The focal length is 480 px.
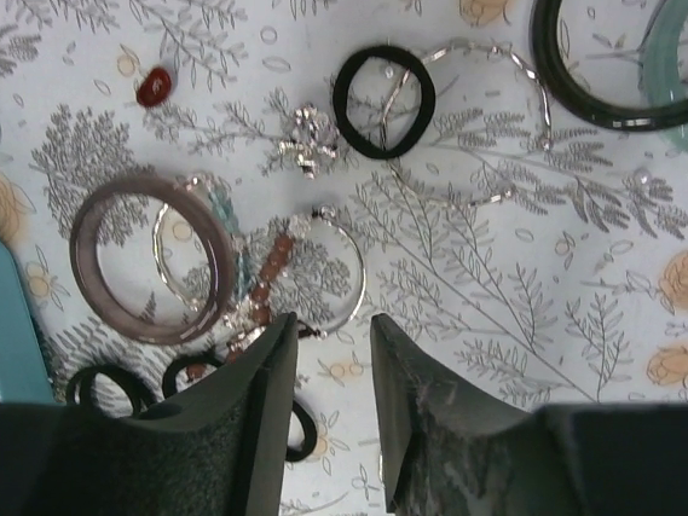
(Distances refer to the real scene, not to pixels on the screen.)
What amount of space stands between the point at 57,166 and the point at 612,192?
23.7cm

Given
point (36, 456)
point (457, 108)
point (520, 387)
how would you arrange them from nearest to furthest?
point (36, 456), point (457, 108), point (520, 387)

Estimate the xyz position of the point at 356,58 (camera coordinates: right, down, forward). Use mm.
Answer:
(5, -77, 183)

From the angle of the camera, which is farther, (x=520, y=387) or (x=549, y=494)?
(x=520, y=387)

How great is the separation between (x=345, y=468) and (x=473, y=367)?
0.271ft

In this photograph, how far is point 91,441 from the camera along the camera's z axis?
0.105ft

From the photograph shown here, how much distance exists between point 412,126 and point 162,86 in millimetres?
102

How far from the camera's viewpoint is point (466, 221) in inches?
7.82

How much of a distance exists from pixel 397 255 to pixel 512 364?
0.07m

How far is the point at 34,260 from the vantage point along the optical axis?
0.22 m

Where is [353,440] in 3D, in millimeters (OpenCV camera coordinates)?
(5, 89, 230)

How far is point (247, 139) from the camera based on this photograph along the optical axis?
198mm

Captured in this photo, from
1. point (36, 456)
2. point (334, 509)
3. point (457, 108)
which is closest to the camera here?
point (36, 456)

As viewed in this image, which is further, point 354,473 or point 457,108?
point 354,473

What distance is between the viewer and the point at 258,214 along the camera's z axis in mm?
206

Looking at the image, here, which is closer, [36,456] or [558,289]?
[36,456]

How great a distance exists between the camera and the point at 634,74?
0.581 feet

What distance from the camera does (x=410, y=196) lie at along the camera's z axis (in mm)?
198

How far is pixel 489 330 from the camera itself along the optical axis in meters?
0.21

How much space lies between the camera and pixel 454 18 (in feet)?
0.59

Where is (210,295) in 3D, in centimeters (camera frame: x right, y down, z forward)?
(-5.7, 1.6, 20.1)

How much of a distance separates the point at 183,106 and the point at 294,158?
52 mm

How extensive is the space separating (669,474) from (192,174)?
0.20m
